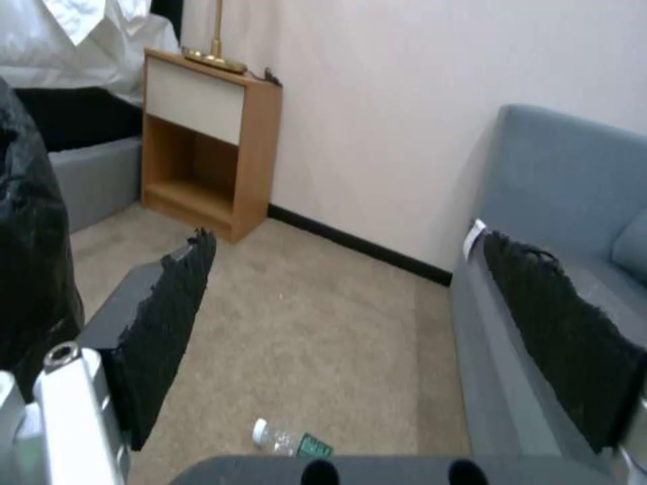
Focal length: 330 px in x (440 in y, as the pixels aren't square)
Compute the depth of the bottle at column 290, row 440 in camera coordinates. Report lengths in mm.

Somewhere near 620 mm.

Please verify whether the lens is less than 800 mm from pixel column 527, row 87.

no

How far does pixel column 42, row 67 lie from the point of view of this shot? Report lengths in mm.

Its depth is about 854 mm.

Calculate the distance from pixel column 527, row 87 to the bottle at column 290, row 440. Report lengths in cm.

That's roughly 117.5 cm.

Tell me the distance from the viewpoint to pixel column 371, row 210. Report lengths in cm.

It's roughly 139.7 cm from the lens.

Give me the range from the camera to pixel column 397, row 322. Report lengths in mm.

It's 1075 mm away.

